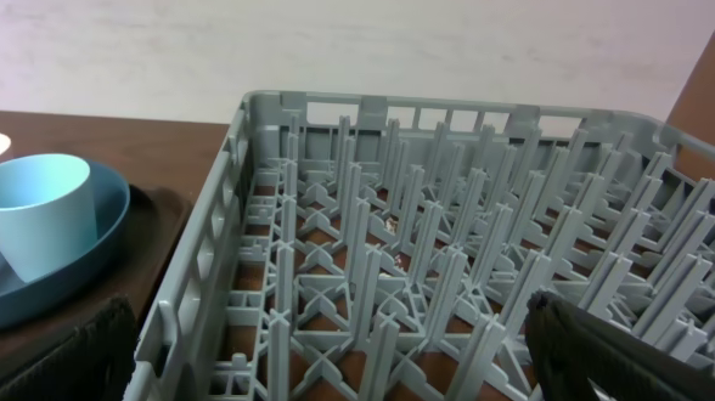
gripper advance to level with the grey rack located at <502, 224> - 15 centimeters
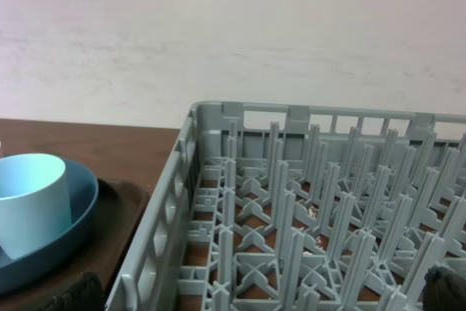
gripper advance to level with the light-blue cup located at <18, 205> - 15 centimeters
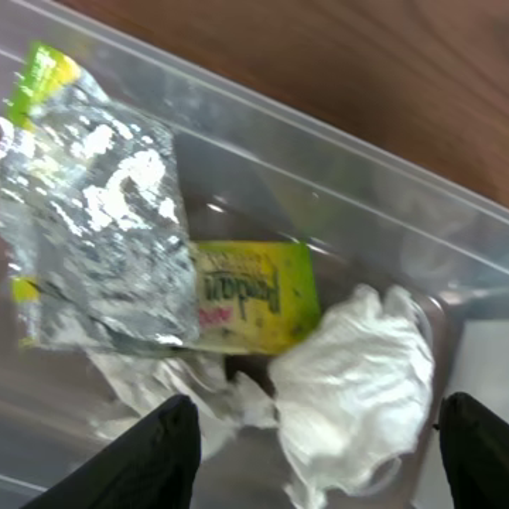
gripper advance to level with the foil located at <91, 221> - 7 centimeters
